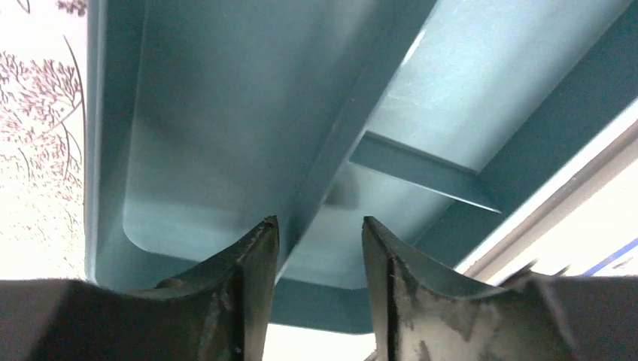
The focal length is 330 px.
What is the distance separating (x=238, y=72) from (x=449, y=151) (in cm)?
9.6

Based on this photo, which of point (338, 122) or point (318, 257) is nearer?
point (338, 122)

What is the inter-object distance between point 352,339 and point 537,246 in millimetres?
147

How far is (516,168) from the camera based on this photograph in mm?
136

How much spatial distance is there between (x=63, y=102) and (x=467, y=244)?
0.174m

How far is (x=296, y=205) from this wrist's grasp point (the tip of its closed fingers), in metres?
0.014

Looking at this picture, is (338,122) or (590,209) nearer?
(338,122)

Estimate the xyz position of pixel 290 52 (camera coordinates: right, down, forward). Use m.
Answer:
(-0.011, -0.046, 0.113)

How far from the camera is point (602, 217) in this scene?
0.184m

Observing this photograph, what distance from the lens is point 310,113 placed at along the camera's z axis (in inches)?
5.05

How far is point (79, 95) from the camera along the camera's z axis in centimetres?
11.5

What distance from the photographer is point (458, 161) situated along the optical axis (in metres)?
0.151

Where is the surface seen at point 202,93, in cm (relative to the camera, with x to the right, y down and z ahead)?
(-4.4, -3.3, 11.8)

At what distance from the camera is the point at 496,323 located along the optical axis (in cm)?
4.2

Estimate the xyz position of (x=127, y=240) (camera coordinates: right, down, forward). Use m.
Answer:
(-0.097, 0.028, 0.161)

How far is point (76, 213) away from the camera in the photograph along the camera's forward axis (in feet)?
0.489

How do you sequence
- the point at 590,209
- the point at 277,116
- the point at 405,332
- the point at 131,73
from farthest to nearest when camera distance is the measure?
the point at 590,209
the point at 277,116
the point at 131,73
the point at 405,332

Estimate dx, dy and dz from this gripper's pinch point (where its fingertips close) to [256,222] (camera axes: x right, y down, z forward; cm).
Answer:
(-3.2, 0.1, 1.4)

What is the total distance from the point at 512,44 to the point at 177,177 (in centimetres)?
14.4

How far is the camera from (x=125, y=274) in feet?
0.502

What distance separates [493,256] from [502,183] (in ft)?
0.268

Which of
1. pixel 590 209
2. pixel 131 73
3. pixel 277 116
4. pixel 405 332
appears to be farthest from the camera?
pixel 590 209

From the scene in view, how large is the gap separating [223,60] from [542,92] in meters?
0.126

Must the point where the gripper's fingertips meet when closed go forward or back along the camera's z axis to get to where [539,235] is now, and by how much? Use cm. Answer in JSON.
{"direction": "forward", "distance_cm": 4.1}

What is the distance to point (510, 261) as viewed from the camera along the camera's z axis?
204 millimetres

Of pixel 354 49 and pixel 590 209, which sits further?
pixel 590 209

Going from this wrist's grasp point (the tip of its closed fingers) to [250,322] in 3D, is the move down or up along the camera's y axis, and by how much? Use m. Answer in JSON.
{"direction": "down", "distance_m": 0.021}
